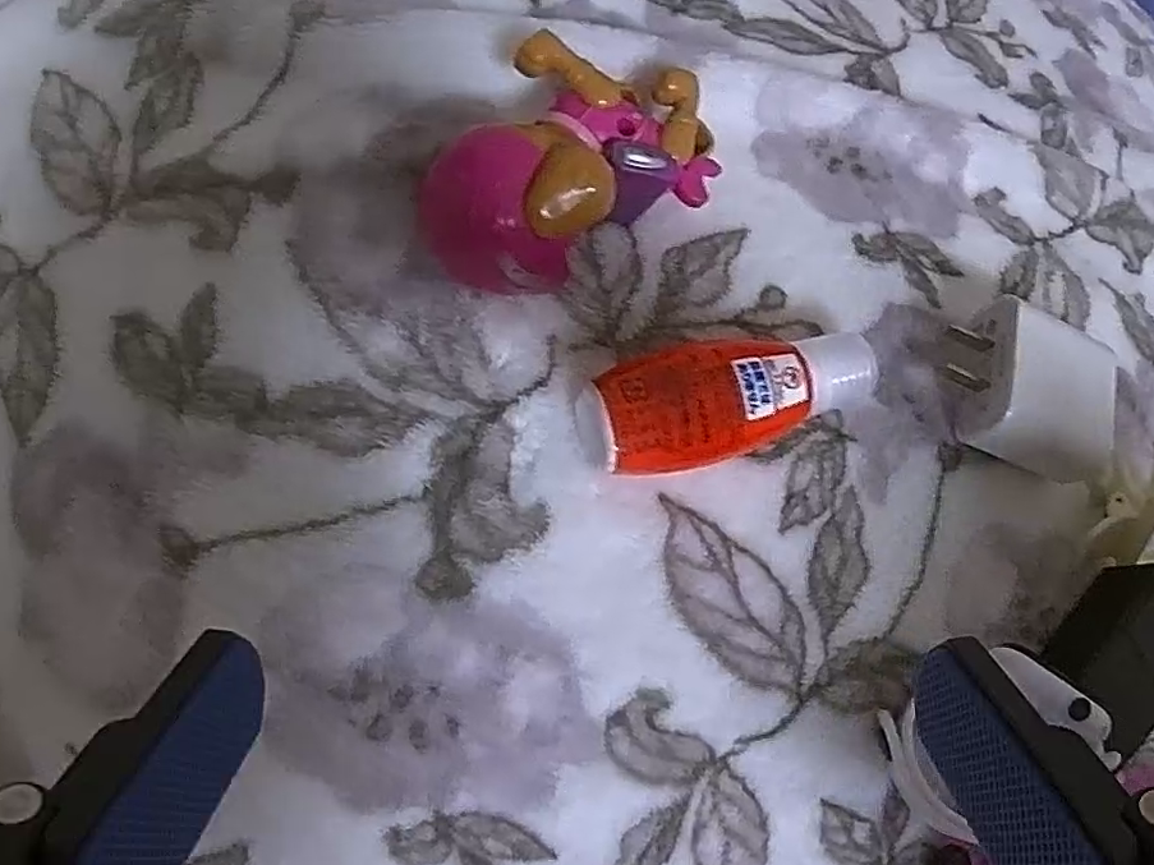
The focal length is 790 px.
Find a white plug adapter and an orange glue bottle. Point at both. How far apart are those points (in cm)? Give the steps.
White plug adapter: at (1033, 386), depth ≈ 18.3 cm
Orange glue bottle: at (693, 403), depth ≈ 16.9 cm
Gap in the image plane ≈ 9.5 cm
Depth gap = 18.3 - 16.9 = 1.4 cm
Straight-line distance = √(gap in the image plane² + depth gap²) = √(9.5² + 1.4²) = 9.6 cm
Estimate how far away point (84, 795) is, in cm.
6.5
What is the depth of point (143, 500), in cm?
15.6
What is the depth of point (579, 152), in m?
0.159
